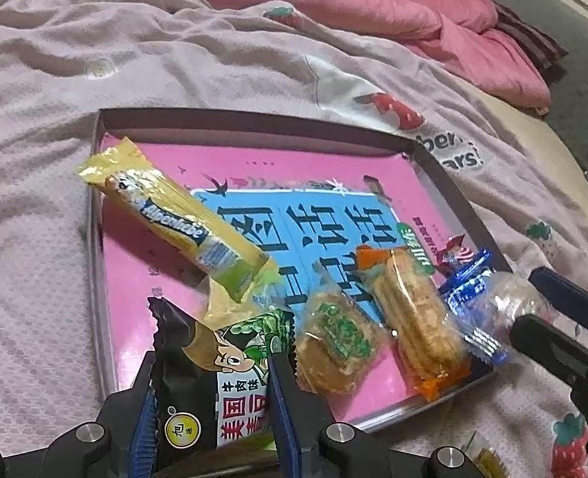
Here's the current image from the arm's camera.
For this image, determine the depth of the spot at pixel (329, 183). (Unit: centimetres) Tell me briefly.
Depth: 29.6cm.
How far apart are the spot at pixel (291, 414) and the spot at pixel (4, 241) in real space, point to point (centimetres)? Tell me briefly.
Best guess: 18.1cm.
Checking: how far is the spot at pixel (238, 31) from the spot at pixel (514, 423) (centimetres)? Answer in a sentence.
The distance is about 51.6cm.
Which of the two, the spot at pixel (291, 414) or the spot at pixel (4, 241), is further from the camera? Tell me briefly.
The spot at pixel (4, 241), I'd say.
